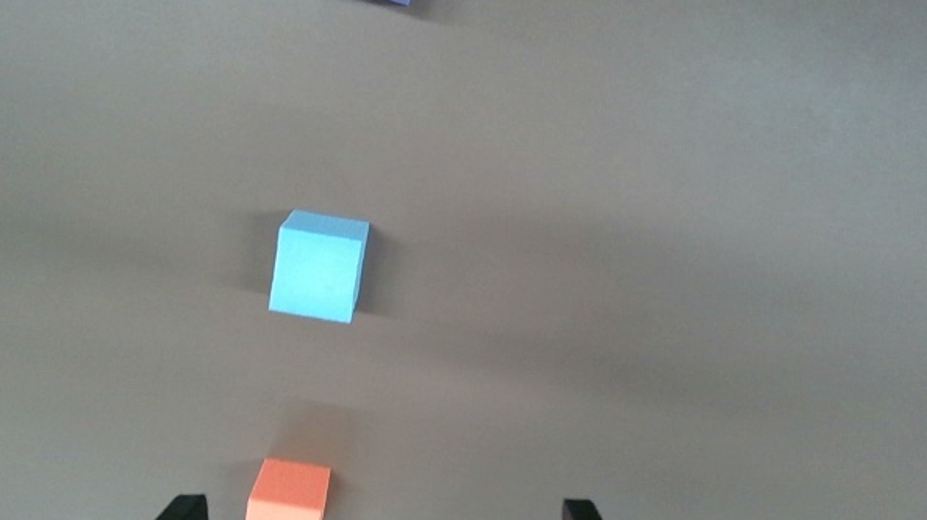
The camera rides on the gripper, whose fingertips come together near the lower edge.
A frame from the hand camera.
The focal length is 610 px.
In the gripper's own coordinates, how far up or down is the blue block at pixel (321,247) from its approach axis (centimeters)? 6.1cm up.
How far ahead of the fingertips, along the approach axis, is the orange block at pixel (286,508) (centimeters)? Approx. 31.7cm.
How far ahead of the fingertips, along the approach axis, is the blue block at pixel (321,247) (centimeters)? Approx. 26.5cm.
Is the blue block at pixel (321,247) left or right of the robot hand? Left.
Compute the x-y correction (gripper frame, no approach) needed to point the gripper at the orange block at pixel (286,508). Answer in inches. 4.1in to the left; 6.1in down.
